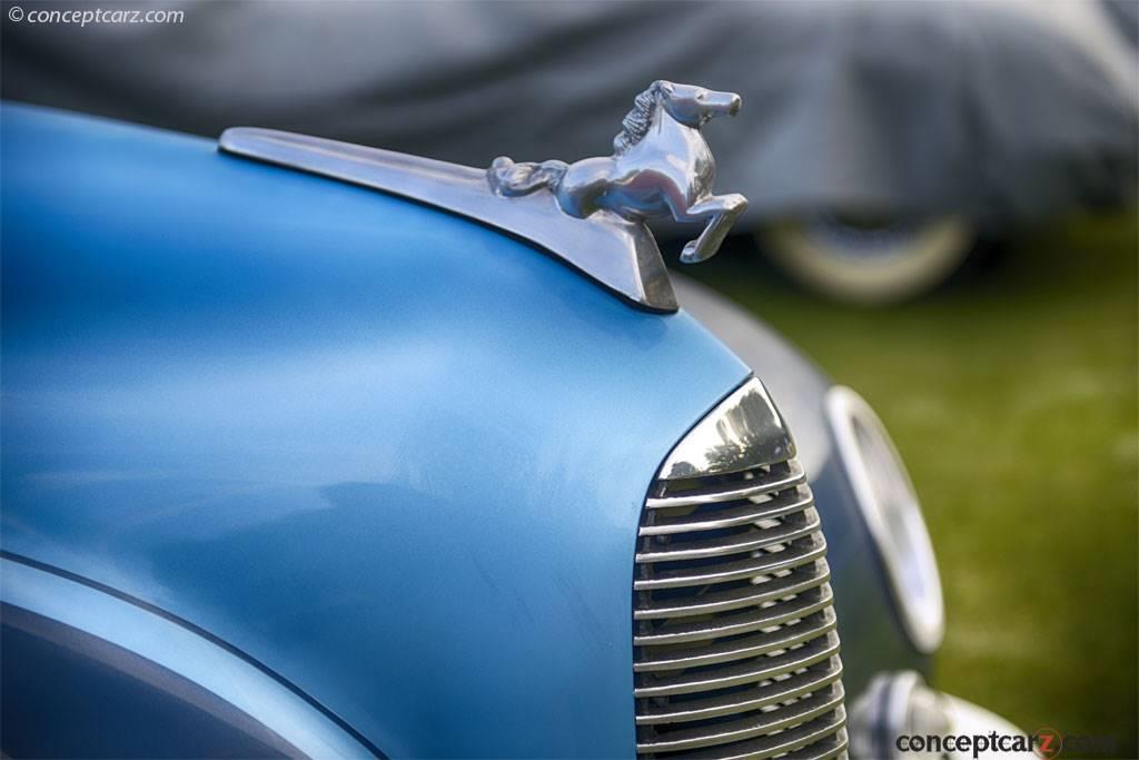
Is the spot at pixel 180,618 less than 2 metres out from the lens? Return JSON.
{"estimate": true}

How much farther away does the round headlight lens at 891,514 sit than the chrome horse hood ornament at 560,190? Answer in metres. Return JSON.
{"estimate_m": 0.36}

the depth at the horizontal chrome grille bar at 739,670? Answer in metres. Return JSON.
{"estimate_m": 1.13}

